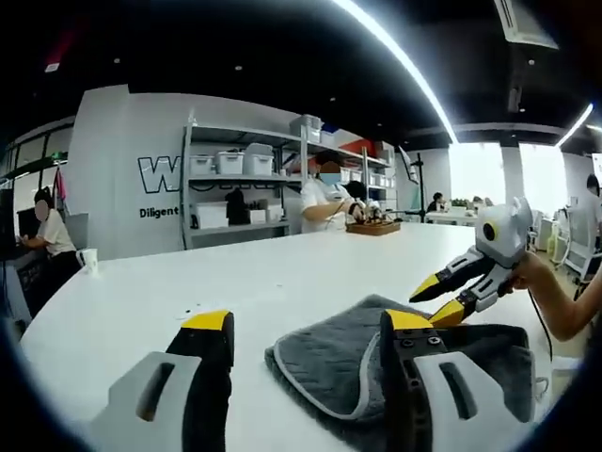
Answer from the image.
What's the depth of the point at (422, 253) in this frame? Answer in cm. Answer in JSON. -> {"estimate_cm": 68}
Which is closest to the camera between the point at (290, 302) and the point at (419, 77)? Answer in JSON. -> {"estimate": "point at (290, 302)"}
How far away from the viewer does the point at (180, 221) sit? Answer in cm. Answer in JSON. -> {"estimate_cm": 217}
Please compute the straight-line distance between the point at (180, 208) and the point at (419, 77). Answer in cm. Answer in JSON. -> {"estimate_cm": 351}
